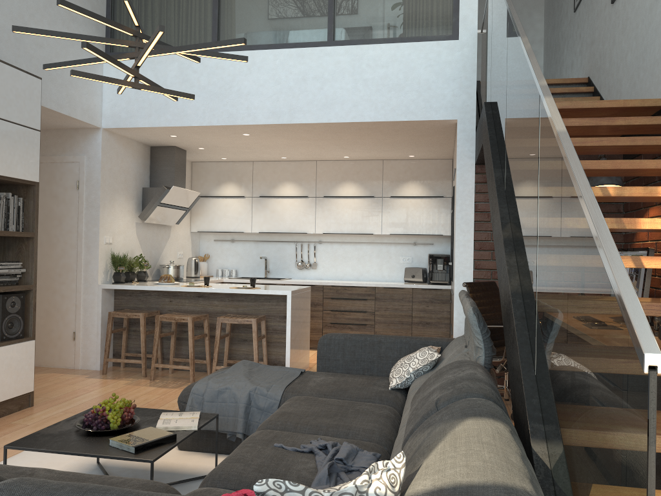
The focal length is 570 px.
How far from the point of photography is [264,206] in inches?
296

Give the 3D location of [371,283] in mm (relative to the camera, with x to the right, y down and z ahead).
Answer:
(498, 435, 6957)

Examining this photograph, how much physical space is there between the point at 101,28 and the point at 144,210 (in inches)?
74.4

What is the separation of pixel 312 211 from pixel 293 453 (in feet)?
17.4

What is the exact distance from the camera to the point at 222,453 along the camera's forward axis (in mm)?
3348

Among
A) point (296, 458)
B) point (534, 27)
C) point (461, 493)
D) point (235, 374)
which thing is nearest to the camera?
point (461, 493)

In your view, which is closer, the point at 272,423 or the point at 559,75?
the point at 272,423

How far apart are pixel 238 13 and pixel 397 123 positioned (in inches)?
74.0

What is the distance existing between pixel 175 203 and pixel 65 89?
189 centimetres

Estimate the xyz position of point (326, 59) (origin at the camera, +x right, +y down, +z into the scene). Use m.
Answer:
(-0.04, -1.73, 5.25)

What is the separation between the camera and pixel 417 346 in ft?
12.4

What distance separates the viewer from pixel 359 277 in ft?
24.9

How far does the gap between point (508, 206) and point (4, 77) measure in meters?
3.49

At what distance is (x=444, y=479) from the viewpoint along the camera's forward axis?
1209mm

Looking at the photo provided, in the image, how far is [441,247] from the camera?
739 cm

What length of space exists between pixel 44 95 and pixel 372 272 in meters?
4.33

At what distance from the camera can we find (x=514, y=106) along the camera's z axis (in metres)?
2.57

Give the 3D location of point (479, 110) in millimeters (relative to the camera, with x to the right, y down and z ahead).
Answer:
(1422, -1312, 5448)

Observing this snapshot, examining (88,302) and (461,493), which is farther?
(88,302)

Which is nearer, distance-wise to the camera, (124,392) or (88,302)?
(124,392)

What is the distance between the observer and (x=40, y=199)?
5809mm

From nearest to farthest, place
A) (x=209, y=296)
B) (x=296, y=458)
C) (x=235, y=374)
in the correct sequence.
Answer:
(x=296, y=458) → (x=235, y=374) → (x=209, y=296)

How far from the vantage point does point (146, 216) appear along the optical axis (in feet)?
20.8
